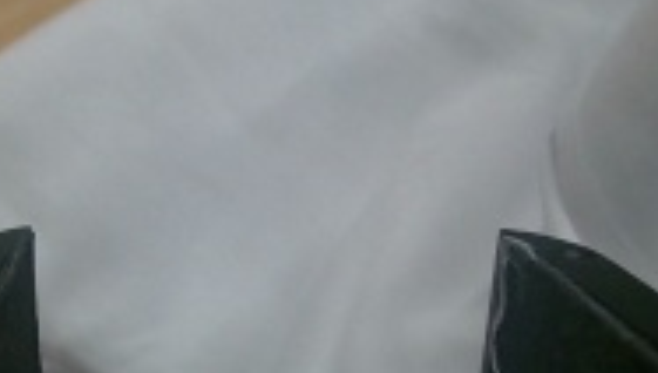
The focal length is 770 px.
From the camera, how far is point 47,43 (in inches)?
5.58

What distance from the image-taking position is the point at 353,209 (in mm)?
145

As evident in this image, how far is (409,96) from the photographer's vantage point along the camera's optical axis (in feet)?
0.559

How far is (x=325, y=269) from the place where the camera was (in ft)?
0.436

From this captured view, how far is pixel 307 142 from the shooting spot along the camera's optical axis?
5.93 inches

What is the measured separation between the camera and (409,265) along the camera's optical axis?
0.458 ft

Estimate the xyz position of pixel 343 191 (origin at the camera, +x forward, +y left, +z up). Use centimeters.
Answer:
(14.7, -0.2, -0.1)

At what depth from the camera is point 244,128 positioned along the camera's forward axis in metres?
0.146

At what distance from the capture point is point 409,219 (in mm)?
147

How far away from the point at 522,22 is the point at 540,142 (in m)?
0.036

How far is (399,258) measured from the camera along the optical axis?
0.140m

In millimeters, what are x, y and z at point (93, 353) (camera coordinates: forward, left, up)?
(103, 33, -24)

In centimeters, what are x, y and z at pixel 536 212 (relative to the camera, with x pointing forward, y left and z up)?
(15.9, -4.0, -0.6)

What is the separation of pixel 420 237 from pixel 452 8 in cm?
6.8
